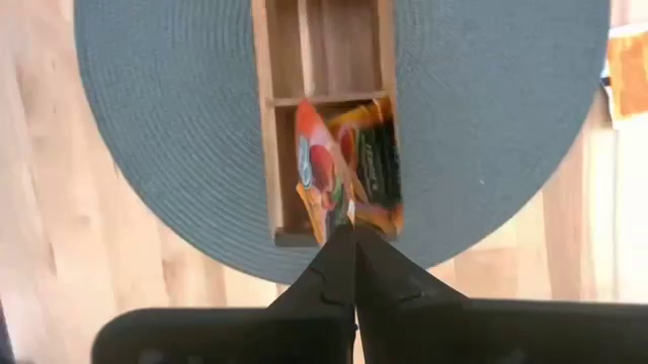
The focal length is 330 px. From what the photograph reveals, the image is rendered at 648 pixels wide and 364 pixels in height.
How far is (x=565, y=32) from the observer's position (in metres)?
0.218

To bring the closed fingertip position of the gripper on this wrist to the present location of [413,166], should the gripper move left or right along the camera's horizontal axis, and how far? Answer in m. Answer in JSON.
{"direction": "right", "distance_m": 0.057}

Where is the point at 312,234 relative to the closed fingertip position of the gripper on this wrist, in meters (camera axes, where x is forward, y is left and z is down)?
(0.075, 0.016, 0.009)

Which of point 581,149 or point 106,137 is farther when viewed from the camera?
point 106,137

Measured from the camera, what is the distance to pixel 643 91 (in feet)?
0.717

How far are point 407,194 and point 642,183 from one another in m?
0.166

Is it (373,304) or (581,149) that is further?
(581,149)

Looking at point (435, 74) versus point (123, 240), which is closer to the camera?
point (435, 74)

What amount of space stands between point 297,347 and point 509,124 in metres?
0.244

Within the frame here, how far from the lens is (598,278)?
242 millimetres

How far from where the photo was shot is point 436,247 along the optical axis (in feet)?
0.801

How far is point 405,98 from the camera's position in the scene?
0.762ft

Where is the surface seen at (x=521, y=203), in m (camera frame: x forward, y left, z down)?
(0.236, -0.146, 0.014)

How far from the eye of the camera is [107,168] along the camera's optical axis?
25.5 centimetres

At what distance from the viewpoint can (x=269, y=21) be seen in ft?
0.627

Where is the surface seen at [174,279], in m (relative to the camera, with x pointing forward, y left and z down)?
(0.264, 0.119, 0.077)

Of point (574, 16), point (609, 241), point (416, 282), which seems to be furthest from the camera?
point (609, 241)

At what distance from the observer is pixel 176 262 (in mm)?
262

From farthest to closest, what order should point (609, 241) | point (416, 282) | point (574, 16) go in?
point (609, 241) > point (574, 16) > point (416, 282)

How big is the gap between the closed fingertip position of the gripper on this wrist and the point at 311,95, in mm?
146

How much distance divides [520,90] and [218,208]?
0.773 ft

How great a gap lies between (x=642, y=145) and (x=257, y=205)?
10.94 inches

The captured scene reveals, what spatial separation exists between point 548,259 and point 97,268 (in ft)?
1.165

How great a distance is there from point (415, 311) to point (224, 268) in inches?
9.02

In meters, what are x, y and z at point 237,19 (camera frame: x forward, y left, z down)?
(0.232, 0.060, -0.118)

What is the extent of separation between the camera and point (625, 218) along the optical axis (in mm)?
235

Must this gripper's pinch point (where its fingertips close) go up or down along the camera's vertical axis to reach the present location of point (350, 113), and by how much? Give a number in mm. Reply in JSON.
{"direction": "up", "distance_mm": 55}
